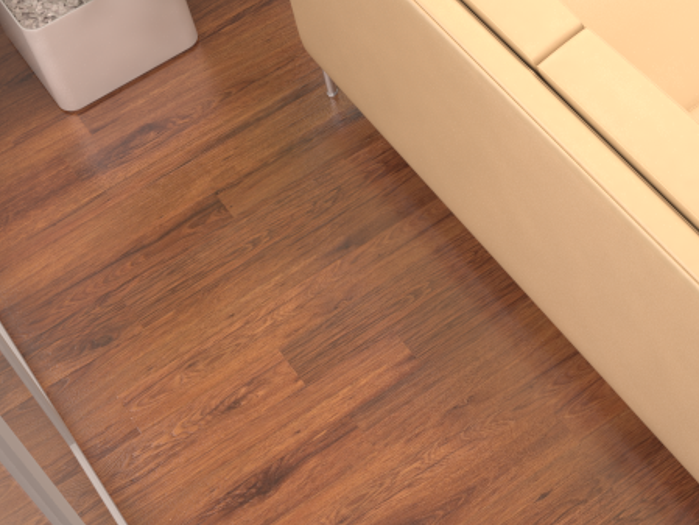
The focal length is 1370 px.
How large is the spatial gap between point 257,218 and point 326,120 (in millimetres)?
343

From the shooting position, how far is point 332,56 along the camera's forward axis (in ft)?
10.9

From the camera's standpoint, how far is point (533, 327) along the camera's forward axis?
3.16 metres

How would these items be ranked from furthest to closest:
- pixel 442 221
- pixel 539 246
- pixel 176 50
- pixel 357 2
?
pixel 176 50 → pixel 442 221 → pixel 357 2 → pixel 539 246

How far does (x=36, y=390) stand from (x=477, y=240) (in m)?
1.11

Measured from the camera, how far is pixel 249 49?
3798 millimetres

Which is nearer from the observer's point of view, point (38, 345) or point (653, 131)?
point (653, 131)

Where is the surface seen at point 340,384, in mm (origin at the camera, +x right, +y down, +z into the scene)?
(-21, 279, 3150)

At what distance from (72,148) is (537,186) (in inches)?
60.7

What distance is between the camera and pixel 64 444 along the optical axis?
2.60 meters

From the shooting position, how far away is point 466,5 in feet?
8.79

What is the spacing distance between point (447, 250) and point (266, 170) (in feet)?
1.77

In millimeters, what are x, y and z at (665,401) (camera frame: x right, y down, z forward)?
(608, 266, 2601)

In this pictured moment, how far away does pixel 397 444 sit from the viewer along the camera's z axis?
3035 mm

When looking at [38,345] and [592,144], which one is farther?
[38,345]

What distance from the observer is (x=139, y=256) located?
11.3 feet

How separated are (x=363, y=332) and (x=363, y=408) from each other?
0.21m

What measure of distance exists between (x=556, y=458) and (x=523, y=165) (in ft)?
2.34

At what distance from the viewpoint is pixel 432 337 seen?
318 cm

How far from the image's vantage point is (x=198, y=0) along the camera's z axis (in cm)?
393

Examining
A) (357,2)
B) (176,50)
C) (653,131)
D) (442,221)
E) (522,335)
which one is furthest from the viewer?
(176,50)

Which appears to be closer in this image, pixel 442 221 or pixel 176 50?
pixel 442 221

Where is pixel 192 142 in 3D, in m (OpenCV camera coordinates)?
(-0.41, -0.31, 3.64)
